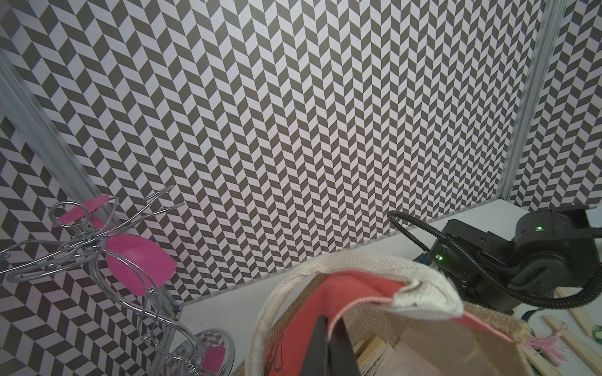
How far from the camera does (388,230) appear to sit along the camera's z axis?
714 mm

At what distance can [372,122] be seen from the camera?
1.801 ft

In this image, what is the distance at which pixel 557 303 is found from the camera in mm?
221

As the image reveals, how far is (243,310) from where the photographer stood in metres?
0.53

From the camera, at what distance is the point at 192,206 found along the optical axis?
0.50 meters

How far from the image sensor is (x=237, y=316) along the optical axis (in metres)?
0.51

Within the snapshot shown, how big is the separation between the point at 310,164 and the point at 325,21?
0.28 m

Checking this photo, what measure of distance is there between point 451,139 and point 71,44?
85.4 centimetres

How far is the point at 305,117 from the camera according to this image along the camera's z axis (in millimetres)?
499

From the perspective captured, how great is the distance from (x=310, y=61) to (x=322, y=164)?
0.721 feet

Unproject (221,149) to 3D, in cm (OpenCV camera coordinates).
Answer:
(-21.8, -10.9, 47.2)

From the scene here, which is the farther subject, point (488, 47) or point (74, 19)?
point (488, 47)

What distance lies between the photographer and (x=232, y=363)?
0.44 m

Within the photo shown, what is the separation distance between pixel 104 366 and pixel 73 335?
0.280ft

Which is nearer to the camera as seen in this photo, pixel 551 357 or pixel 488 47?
pixel 551 357

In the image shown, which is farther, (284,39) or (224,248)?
(224,248)

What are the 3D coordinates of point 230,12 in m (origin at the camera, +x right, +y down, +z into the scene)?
(-0.160, -0.324, 0.384)

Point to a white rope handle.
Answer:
(260, 318)
